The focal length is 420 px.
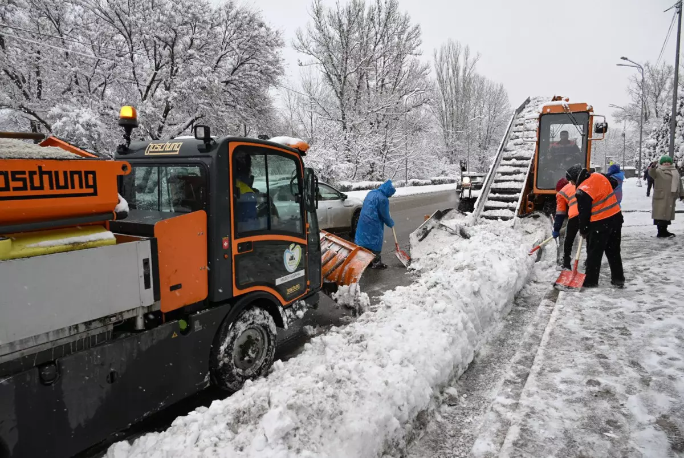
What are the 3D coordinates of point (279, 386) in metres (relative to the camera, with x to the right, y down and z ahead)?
(-0.43, 1.08, 2.88)

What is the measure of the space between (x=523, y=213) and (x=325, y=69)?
83.0 feet

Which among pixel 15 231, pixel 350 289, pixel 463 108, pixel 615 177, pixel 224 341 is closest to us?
pixel 15 231

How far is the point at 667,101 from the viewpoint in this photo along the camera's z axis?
52.4 metres

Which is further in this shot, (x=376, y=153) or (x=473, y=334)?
(x=376, y=153)

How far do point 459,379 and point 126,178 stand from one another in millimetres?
3502

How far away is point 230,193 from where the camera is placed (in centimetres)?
331

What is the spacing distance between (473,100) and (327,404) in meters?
51.1

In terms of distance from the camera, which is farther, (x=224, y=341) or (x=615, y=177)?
(x=615, y=177)

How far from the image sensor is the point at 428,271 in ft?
22.6

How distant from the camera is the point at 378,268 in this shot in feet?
25.5

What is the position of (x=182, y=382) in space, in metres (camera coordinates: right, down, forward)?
(-1.16, 1.11, 3.03)

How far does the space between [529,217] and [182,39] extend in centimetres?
1797

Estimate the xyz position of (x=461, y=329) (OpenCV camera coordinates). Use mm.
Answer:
(1128, 948, 3951)

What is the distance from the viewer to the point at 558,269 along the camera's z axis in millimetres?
7094

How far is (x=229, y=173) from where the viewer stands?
3.31m

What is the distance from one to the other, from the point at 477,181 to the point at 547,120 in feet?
12.5

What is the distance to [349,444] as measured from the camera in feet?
7.90

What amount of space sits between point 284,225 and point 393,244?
6201mm

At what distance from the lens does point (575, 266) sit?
20.2 ft

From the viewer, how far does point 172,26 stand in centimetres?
1883

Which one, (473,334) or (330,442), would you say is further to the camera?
(473,334)

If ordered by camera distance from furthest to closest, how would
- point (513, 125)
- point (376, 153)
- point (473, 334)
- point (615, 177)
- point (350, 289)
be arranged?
point (376, 153)
point (513, 125)
point (615, 177)
point (350, 289)
point (473, 334)
